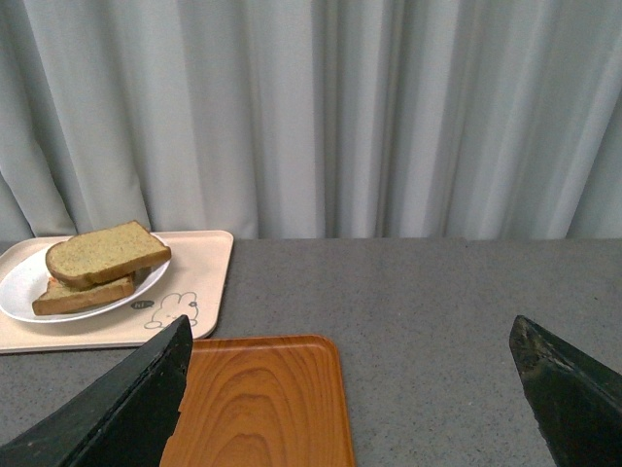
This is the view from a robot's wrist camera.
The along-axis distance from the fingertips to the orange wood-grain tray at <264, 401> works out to 19 cm.
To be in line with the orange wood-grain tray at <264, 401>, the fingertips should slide 6 cm left.
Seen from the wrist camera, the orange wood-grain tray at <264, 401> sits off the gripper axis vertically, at 28 cm down.
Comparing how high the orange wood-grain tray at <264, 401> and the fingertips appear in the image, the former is lower.
